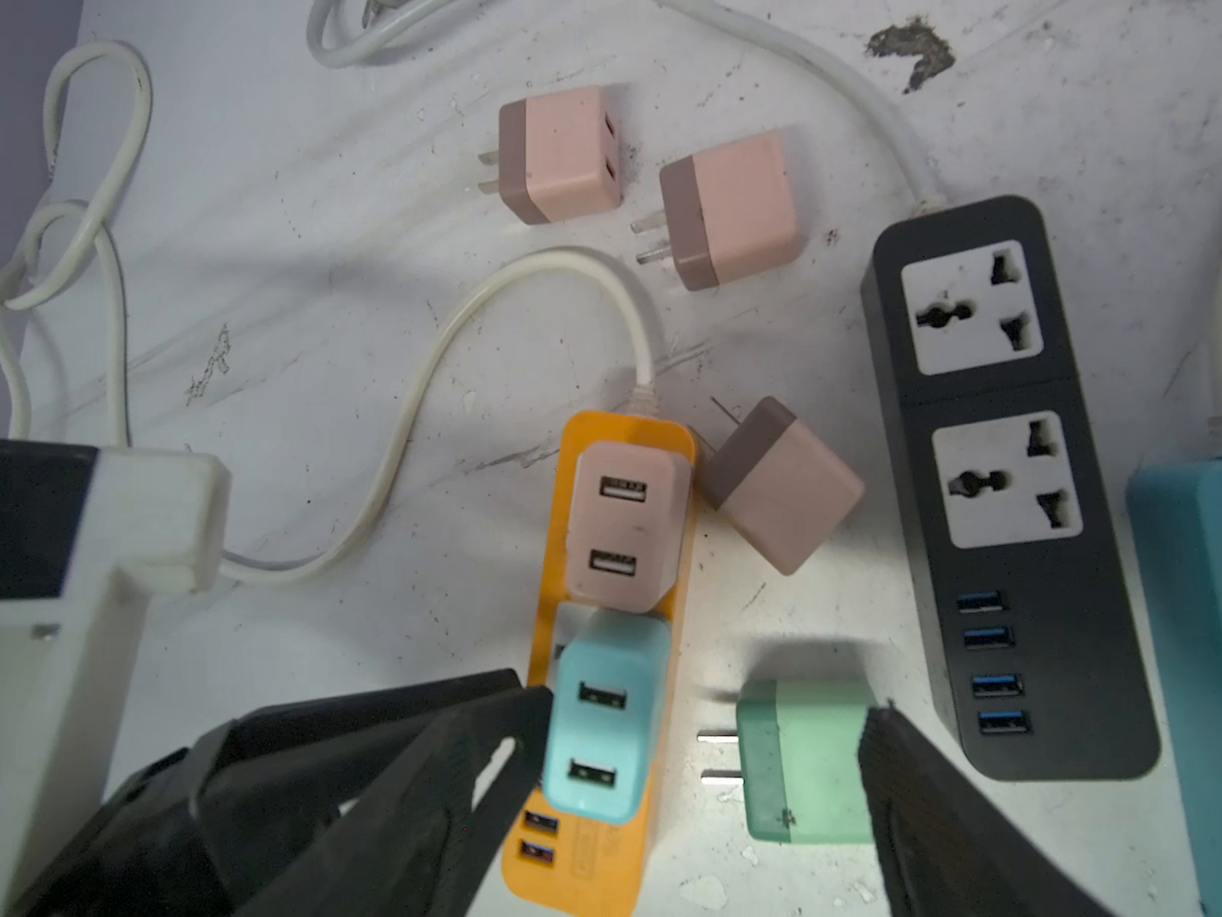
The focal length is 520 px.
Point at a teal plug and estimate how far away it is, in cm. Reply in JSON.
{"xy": [607, 722], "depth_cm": 13.3}
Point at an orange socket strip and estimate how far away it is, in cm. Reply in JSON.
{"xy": [598, 842], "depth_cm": 17.3}
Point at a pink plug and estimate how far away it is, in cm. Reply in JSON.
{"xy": [629, 539], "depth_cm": 13.3}
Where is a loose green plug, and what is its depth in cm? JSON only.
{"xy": [803, 762], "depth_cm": 16.3}
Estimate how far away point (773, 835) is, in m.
0.164
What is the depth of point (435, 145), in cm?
25.7
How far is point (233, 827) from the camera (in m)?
0.099
